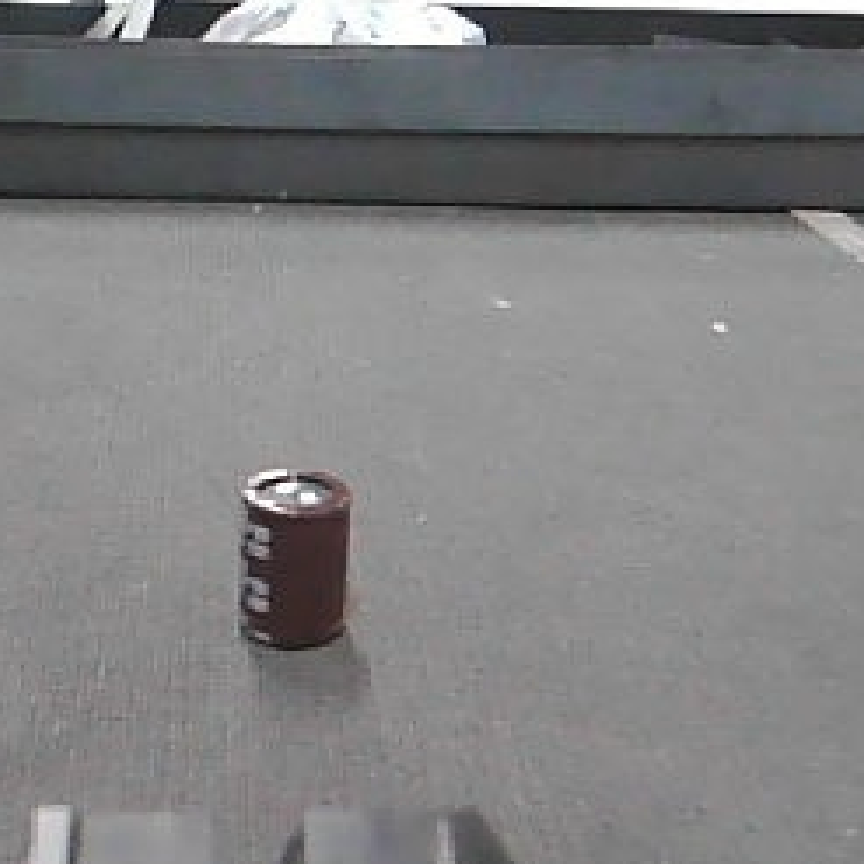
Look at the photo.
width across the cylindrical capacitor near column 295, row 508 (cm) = 2.9
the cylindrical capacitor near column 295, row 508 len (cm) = 4.9
